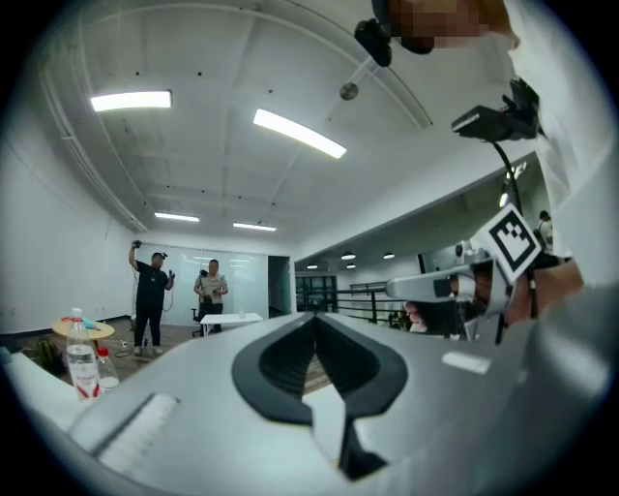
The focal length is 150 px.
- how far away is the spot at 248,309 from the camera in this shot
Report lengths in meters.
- 4.04 m
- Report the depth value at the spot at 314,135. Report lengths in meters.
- 1.42 m
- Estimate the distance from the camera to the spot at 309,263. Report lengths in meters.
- 5.69 m
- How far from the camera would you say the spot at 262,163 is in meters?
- 2.80 m
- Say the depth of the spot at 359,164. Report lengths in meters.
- 2.91 m
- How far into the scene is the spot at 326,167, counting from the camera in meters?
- 3.03 m
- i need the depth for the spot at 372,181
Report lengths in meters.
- 2.65 m
